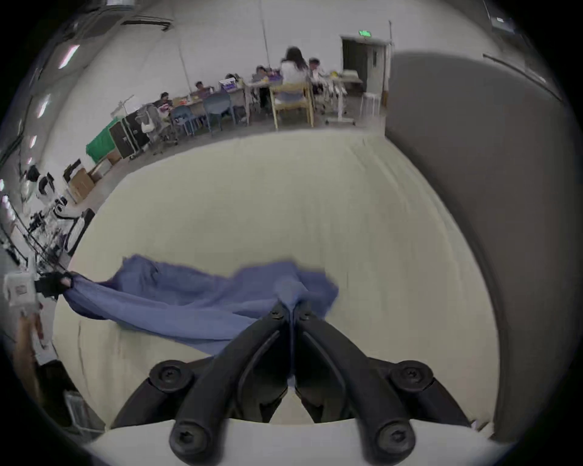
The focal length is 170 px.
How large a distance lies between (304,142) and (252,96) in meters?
3.356

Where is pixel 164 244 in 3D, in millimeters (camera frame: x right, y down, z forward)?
(-372, 34, 417)

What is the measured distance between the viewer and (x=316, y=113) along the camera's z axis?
9.191ft

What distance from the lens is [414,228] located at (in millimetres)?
363

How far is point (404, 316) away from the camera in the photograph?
9.86 inches

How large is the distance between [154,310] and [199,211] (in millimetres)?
323

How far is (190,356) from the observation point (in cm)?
23.9

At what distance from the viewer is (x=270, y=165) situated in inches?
23.60

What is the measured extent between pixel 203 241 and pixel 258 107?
3923 mm

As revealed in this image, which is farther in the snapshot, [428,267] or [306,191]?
[306,191]

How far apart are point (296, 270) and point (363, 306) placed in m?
0.144

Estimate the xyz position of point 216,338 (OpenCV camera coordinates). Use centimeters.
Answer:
(-10.1, 14.1, 19.2)

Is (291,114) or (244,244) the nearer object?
(244,244)

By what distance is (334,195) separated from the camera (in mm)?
460

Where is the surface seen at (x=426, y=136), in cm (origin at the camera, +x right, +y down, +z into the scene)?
(49.4, -35.3, 43.7)

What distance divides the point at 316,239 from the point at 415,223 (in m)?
0.268

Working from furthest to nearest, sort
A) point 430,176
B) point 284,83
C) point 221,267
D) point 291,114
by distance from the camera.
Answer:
point 291,114 > point 284,83 > point 430,176 > point 221,267

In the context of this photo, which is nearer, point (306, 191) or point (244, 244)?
point (244, 244)

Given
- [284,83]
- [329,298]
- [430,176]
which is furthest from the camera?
[284,83]

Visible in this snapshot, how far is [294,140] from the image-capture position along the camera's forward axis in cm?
73.4

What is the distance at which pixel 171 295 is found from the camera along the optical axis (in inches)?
12.03

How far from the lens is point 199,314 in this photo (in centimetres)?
25.5

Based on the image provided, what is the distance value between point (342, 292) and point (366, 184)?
0.345m
